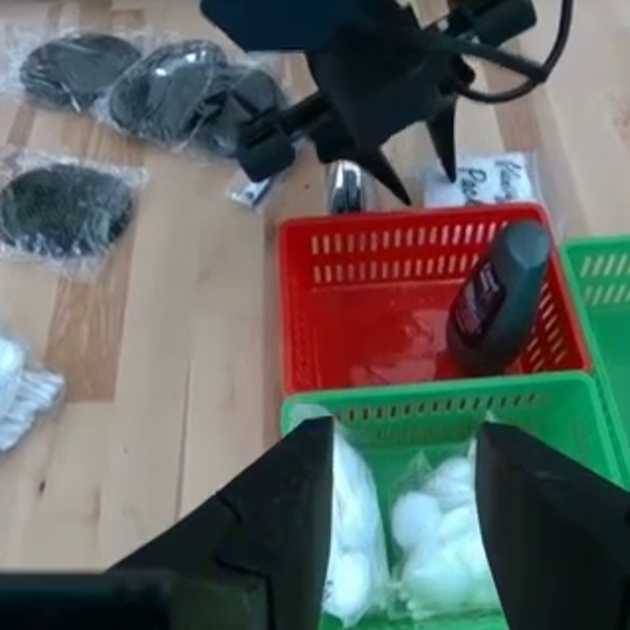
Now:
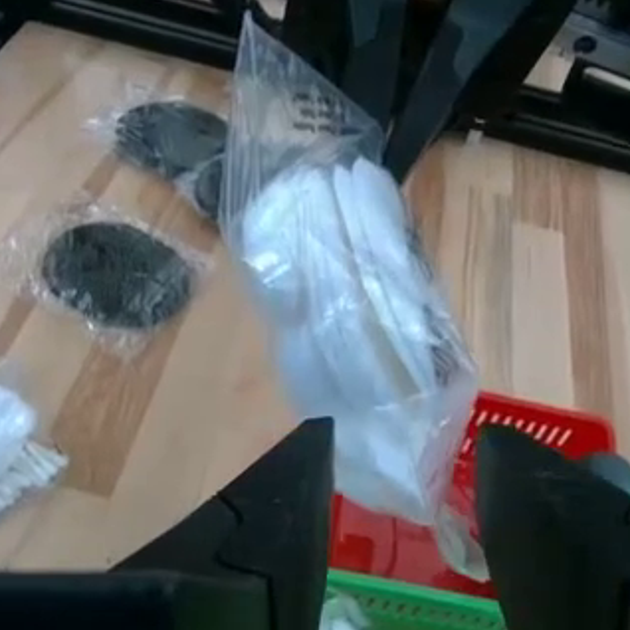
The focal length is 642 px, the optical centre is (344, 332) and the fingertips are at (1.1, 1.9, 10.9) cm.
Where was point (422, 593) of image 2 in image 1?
[413, 390]
